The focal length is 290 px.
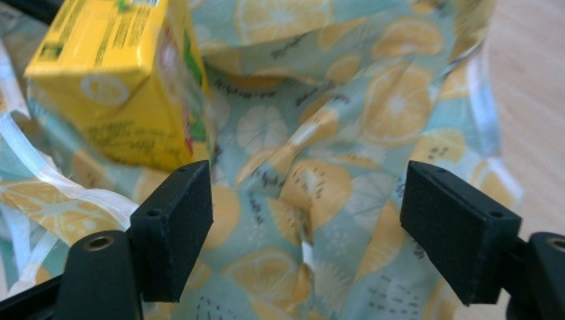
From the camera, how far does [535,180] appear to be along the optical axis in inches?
7.79

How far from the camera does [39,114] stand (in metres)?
0.119

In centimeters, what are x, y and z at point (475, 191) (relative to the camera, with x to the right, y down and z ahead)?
(5.1, 0.8, 7.7)

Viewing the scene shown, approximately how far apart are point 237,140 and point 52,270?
0.415 feet

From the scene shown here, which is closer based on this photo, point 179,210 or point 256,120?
point 179,210

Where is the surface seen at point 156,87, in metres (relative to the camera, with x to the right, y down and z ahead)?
(-0.044, -0.025, 0.101)

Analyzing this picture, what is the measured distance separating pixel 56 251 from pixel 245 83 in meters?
0.155

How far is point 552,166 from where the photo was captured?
8.03 inches

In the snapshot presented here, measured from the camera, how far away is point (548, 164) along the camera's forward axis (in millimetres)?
205

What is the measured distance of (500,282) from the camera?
68mm

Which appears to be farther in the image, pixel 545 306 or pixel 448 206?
pixel 448 206

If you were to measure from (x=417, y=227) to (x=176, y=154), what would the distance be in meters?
0.092

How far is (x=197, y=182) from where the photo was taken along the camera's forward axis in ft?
0.290

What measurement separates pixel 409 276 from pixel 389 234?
1.6 centimetres

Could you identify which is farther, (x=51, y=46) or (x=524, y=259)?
(x=51, y=46)

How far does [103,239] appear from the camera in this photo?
64mm

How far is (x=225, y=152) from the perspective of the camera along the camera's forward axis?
0.198m
